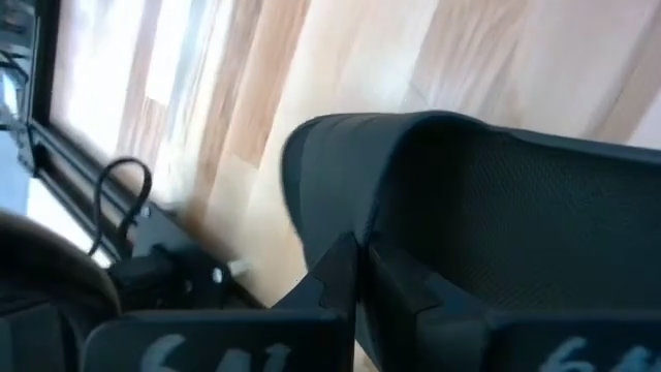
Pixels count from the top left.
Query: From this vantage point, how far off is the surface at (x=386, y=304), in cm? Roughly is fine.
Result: 8cm
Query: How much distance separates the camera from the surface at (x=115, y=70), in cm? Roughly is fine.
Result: 37cm
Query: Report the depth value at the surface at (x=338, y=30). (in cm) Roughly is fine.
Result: 22cm
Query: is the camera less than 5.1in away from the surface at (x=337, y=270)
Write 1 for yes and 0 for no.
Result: 1
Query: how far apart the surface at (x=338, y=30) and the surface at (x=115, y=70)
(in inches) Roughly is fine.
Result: 12in
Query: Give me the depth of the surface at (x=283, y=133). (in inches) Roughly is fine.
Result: 10in
